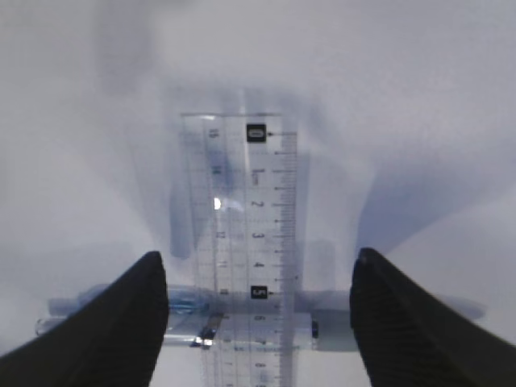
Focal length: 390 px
Seen from the wrist camera, the ruler near <243, 202> is offset from the fingertips by 3 millimetres left.
The TCP must translate sideways to align with the pen near <181, 310>, by 25 millimetres left.
In the wrist camera image, pointing straight at the pen near <181, 310> requires the gripper to move down.
